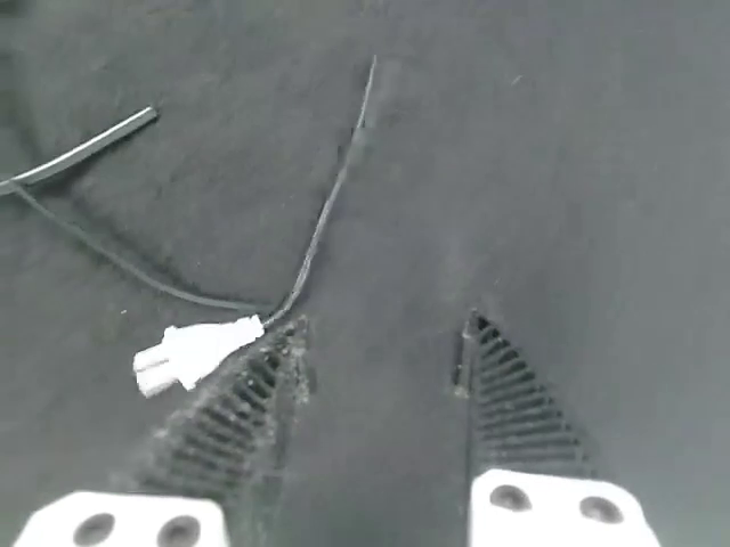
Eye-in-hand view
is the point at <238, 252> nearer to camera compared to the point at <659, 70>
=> yes
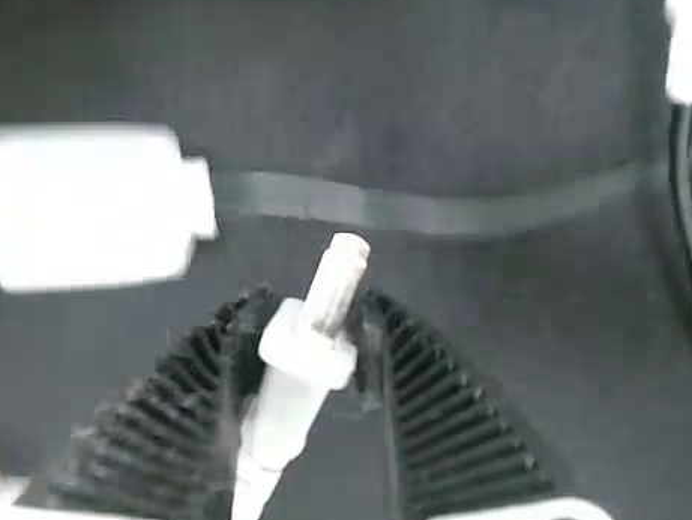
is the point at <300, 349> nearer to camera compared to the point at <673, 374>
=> yes
